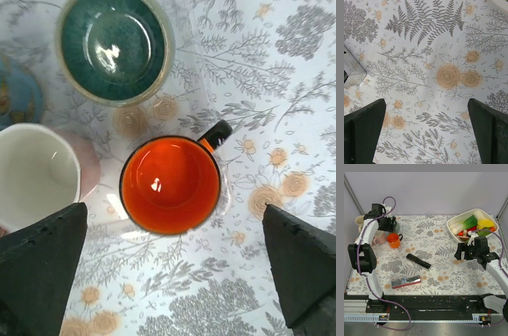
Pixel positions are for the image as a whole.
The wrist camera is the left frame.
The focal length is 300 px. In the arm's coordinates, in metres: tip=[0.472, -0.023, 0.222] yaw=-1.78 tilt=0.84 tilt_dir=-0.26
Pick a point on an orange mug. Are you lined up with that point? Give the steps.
Orange mug: at (170, 183)
Spot straight below the gripper: (165, 181)
Gap right in the picture ~ 0.006 m
Gap up in the picture ~ -0.002 m
Picture right, in the arm's axes = (cos(yaw), sin(yaw)) = (cos(-1.78), sin(-1.78)) = (-0.208, -0.978)
Picture up, in the arm's axes = (-sin(yaw), cos(yaw)) = (0.978, -0.208)
Move = gap right * picture right + gap up * picture up = 0.006 * (-0.208, -0.978) + (-0.002) * (0.978, -0.208) = (-0.003, -0.005) m
Target = tip + move = (0.472, -0.023) + (-0.003, -0.005) = (0.469, -0.028) m
Length of the move = sqrt((-0.003)**2 + (-0.005)**2) = 0.006 m
Lined up (within 0.02 m)? 0.006 < 0.02, so yes
